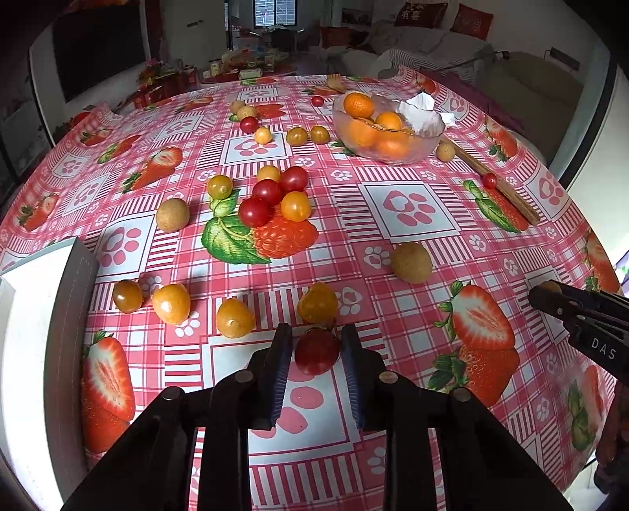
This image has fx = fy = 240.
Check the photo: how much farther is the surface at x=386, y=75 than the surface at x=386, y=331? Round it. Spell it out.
eighty-three centimetres
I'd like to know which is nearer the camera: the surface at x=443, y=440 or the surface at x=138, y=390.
the surface at x=443, y=440
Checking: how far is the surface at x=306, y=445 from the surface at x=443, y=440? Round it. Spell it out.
seven centimetres
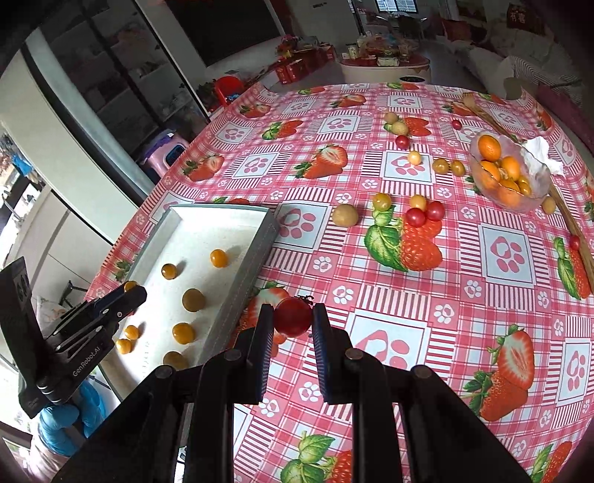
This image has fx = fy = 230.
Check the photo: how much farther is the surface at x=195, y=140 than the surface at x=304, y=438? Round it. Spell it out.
twenty-seven centimetres
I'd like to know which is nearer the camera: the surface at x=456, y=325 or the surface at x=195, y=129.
the surface at x=456, y=325
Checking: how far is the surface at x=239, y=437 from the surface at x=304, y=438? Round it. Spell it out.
six centimetres
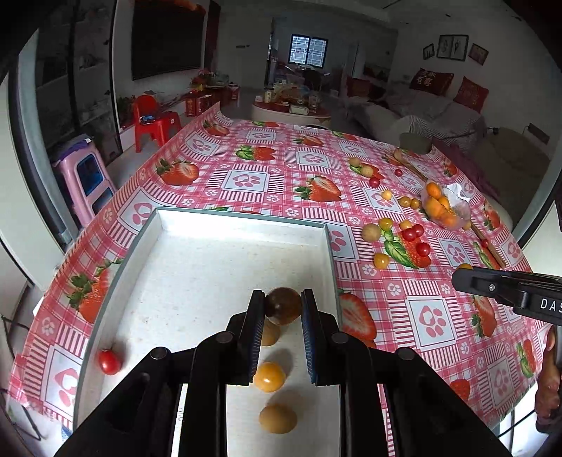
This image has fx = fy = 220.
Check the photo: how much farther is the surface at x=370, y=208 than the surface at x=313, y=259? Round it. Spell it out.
ten centimetres
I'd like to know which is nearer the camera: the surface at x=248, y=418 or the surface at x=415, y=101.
the surface at x=248, y=418
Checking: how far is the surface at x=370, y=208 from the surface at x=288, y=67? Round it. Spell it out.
five hundred eighty-one centimetres
